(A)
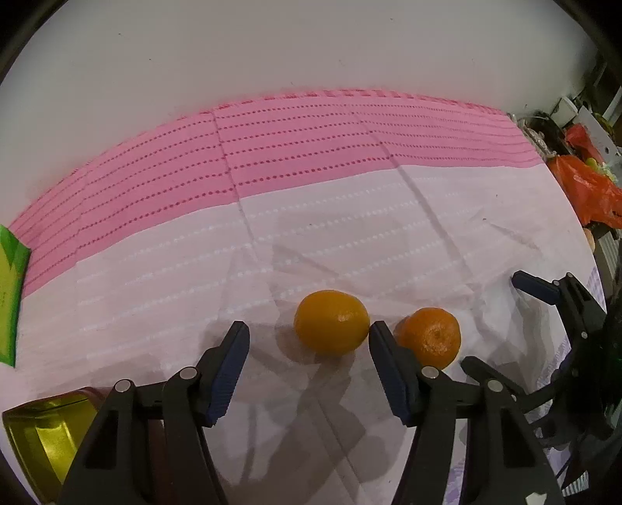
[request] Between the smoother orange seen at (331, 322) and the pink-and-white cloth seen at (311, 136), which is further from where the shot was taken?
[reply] pink-and-white cloth
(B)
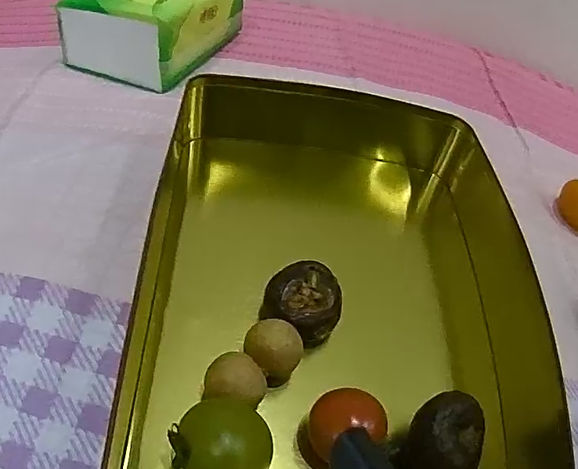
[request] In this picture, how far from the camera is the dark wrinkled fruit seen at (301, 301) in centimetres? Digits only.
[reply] 20.8
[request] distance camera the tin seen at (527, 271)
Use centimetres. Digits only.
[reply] 21.3
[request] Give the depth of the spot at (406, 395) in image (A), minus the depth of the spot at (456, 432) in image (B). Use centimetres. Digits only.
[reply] -10.9
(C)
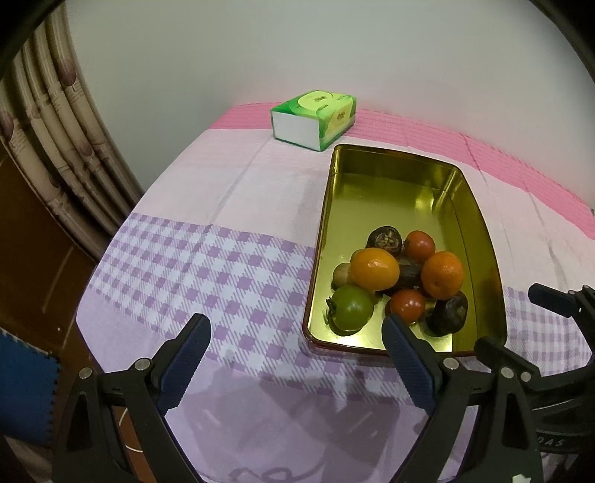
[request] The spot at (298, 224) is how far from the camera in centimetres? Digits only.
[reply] 25.4
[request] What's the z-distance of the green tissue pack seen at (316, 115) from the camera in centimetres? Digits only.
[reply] 28.8
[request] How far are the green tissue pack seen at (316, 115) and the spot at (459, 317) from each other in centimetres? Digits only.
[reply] 30.7
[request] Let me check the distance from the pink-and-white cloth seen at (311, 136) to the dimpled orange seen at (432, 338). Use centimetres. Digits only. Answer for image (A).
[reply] 19.3
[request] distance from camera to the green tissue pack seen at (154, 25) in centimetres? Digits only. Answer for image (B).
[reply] 29.5
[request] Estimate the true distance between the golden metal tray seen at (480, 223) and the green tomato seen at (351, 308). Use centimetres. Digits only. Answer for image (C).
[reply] 17.5
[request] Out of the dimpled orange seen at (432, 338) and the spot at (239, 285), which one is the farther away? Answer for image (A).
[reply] spot at (239, 285)
